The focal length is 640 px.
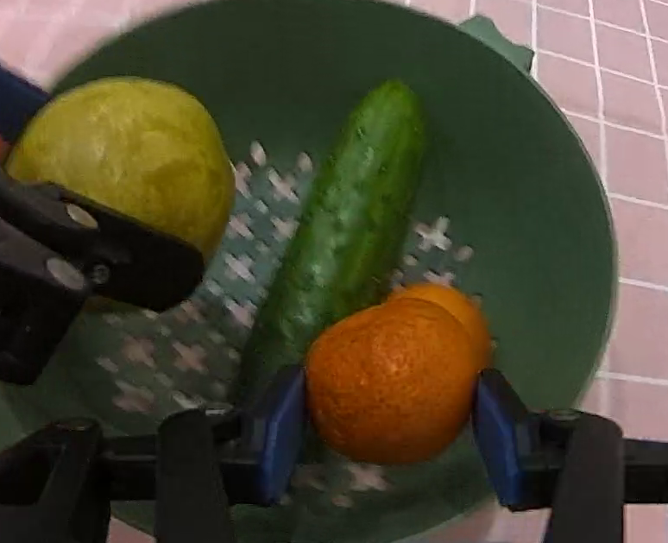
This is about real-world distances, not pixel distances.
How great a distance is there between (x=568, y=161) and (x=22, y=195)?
16.4 centimetres

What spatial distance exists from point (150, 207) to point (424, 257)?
13.7 cm

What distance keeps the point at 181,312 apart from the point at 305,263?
0.063m

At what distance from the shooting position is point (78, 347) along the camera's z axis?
9.01 inches

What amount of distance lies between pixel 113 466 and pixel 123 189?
0.073 m

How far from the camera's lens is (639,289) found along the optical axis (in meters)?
0.262

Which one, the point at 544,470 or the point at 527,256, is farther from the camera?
the point at 527,256

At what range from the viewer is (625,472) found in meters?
0.085

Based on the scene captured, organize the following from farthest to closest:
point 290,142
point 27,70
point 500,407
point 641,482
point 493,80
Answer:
point 27,70, point 290,142, point 493,80, point 500,407, point 641,482

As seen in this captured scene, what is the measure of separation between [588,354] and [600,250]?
0.114 feet

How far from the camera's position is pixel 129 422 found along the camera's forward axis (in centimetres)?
21.9

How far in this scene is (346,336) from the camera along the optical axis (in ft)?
0.472

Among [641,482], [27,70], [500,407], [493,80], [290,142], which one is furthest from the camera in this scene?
[27,70]

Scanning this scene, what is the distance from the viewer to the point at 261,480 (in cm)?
9.7

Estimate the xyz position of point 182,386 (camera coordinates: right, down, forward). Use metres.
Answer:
(-0.056, 0.043, 0.232)

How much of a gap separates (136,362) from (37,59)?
18.8 cm

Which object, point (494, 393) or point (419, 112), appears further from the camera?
point (419, 112)

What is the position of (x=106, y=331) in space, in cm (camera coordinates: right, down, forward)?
(-8.8, 2.4, 23.8)

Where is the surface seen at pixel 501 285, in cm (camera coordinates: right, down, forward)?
(6.1, 0.5, 23.1)

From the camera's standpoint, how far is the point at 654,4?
36.8cm

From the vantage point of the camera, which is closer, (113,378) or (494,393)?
(494,393)

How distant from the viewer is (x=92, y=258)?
11.6 cm

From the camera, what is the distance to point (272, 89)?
0.253m
